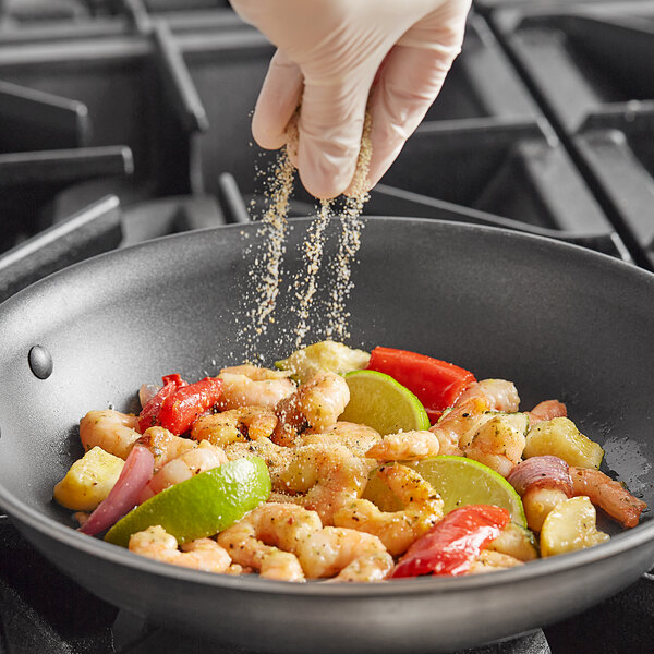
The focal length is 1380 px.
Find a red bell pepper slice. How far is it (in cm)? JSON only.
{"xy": [453, 542], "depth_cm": 42.9}
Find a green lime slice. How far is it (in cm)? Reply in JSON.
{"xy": [201, 503], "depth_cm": 44.7}
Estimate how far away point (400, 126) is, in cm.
50.3
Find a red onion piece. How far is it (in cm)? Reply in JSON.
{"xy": [122, 492], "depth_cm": 47.3}
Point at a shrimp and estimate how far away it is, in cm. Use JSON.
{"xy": [396, 520], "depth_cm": 44.9}
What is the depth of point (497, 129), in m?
0.75
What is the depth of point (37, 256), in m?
0.61
